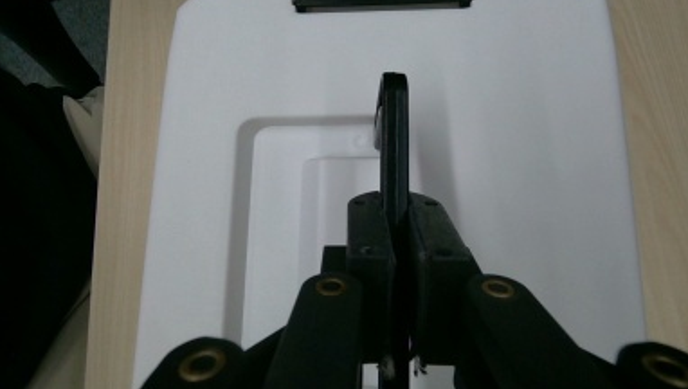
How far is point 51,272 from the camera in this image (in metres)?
0.399

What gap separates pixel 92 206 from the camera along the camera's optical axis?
1.460 feet

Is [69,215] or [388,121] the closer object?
[388,121]

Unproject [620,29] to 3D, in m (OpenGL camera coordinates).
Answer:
(0.263, 0.157, -0.363)

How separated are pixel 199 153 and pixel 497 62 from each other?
0.356 feet

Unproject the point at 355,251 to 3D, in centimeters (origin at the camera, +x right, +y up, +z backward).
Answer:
(0.2, -1.1, -7.6)

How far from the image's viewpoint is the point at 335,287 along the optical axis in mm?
71

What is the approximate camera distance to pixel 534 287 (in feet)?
0.358

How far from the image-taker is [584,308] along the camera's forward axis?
4.09 inches

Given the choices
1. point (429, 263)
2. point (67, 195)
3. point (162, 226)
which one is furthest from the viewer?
point (67, 195)

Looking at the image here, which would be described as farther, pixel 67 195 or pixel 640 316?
pixel 67 195

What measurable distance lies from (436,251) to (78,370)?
1.532 feet

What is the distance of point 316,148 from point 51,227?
1.286 feet

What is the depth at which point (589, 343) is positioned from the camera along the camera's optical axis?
0.334 feet

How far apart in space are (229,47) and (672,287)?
0.377 metres

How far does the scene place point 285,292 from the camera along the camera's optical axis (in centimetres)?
13.0

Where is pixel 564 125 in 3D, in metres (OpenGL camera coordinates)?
(0.068, 0.021, -0.118)

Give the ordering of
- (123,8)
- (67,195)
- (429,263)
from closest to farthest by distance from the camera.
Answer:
(429,263) < (123,8) < (67,195)

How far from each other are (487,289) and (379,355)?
24mm

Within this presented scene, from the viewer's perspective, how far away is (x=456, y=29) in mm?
134

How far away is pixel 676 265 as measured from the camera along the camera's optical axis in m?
0.316

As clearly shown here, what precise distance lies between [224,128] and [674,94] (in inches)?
15.94

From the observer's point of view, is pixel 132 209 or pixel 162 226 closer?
pixel 162 226
